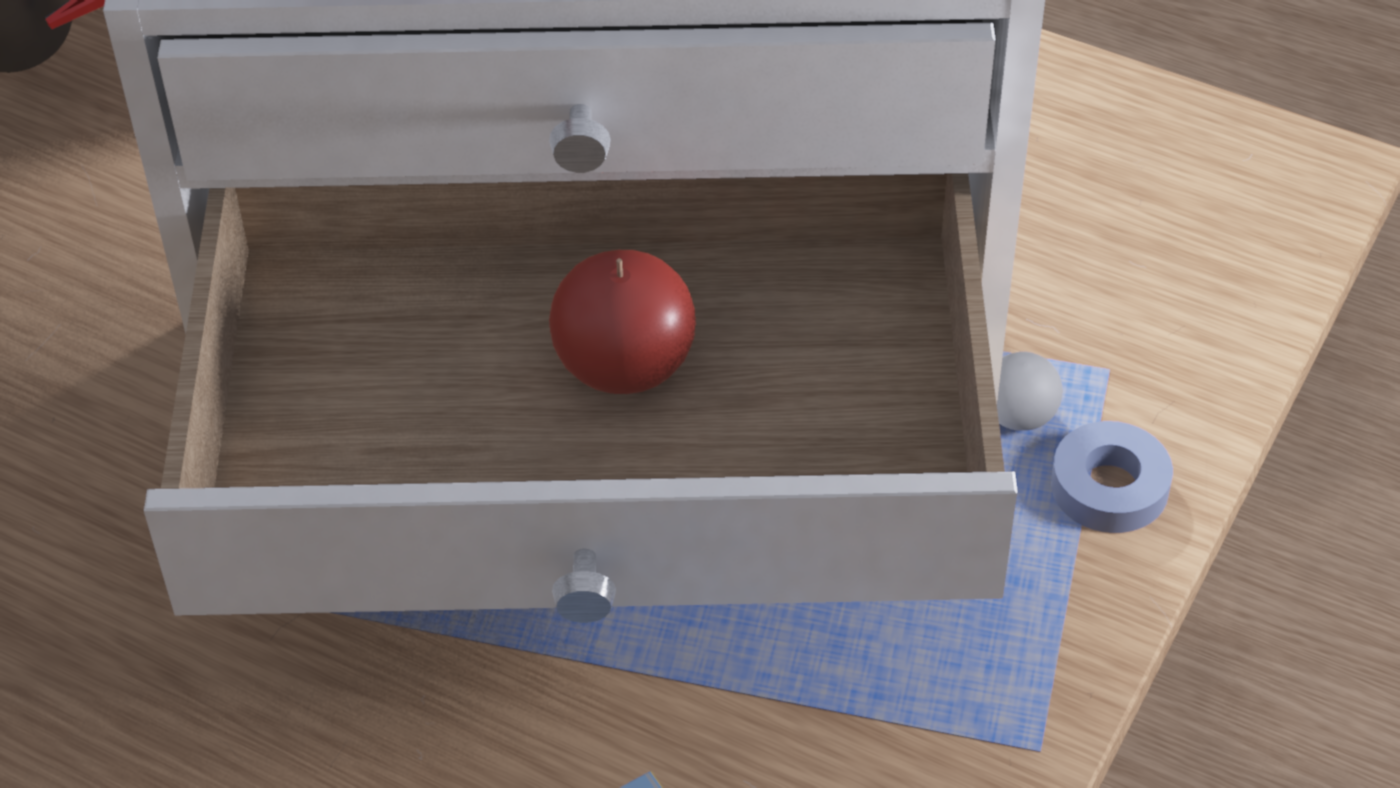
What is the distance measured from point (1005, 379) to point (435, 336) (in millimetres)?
368

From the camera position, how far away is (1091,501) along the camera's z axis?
4.606 feet

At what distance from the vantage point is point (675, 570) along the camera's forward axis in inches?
43.53

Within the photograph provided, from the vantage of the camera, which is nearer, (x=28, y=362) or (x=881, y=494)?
(x=881, y=494)

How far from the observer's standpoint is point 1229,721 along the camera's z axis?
2.362m

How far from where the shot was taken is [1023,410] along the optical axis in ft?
4.699

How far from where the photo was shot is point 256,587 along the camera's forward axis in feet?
3.643

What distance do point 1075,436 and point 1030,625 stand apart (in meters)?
0.126

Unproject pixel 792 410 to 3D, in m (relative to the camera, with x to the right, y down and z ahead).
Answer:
(0.045, 0.008, 1.199)

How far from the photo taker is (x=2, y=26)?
156.2 centimetres

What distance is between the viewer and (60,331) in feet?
5.008

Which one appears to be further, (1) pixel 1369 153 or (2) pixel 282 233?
(1) pixel 1369 153

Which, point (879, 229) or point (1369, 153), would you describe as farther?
point (1369, 153)

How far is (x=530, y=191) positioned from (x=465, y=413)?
0.123 meters

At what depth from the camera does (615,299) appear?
116.2 cm

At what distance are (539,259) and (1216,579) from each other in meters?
1.368

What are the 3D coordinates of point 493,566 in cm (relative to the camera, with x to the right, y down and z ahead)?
(-9.2, 7.7, 110.1)
